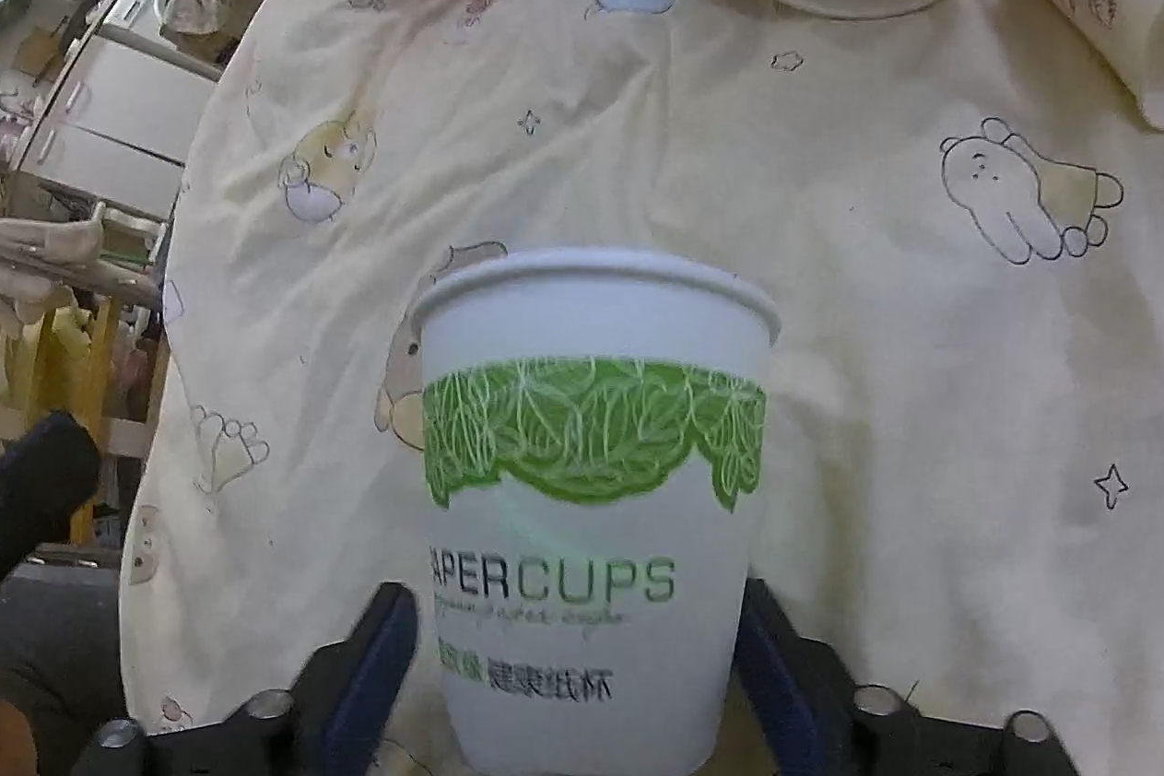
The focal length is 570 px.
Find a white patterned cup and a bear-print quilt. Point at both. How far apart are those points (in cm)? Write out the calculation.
White patterned cup: pixel (596, 404), depth ~ 7.7 cm
Bear-print quilt: pixel (1047, 475), depth ~ 8.9 cm
Offset across the image ~ 9.8 cm
Depth offset = 8.9 - 7.7 = 1.2 cm
Straight-line distance = sqrt(offset across the image**2 + depth offset**2) = sqrt(9.8**2 + 1.2**2) = 9.9 cm
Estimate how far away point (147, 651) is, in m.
0.200
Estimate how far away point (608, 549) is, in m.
0.079
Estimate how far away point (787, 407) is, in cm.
12.1
